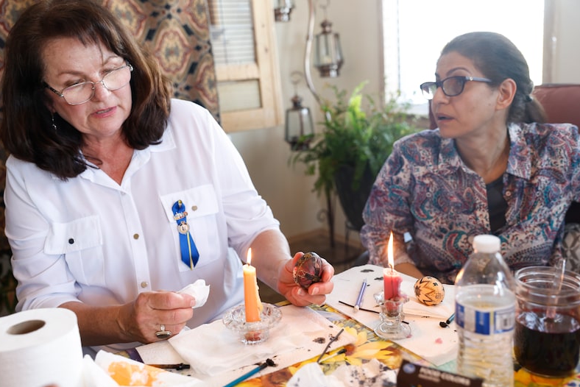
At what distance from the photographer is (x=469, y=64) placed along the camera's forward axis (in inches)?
64.2

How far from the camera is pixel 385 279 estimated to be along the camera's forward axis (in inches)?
39.8

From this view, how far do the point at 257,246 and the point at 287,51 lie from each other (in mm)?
2393

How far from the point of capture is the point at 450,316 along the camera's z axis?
1.07 metres

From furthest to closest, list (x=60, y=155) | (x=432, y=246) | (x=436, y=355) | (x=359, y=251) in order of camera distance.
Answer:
1. (x=359, y=251)
2. (x=432, y=246)
3. (x=60, y=155)
4. (x=436, y=355)

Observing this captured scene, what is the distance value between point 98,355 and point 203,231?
0.64m

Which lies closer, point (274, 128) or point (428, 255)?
point (428, 255)

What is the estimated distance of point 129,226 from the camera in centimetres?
144

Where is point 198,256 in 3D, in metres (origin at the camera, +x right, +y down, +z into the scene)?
(-0.26, 0.18, 1.51)

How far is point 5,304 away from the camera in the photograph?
246cm

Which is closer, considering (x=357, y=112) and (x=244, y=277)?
(x=244, y=277)

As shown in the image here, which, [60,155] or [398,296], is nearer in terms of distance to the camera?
[398,296]

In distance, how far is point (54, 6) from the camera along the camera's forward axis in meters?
1.35

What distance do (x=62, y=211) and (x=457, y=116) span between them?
46.1 inches

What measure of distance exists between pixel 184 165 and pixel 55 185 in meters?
0.35

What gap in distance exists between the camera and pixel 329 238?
391 centimetres

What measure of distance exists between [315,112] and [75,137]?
2495 millimetres

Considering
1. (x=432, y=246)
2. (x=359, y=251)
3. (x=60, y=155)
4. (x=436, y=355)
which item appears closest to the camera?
(x=436, y=355)

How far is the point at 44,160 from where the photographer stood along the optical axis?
1.42 m

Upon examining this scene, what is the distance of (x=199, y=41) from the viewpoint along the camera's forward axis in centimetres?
242

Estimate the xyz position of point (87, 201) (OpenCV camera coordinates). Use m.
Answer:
(-0.54, 0.02, 1.43)

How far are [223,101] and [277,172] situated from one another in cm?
94

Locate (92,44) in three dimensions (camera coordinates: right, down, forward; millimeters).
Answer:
(-505, -381, 1365)
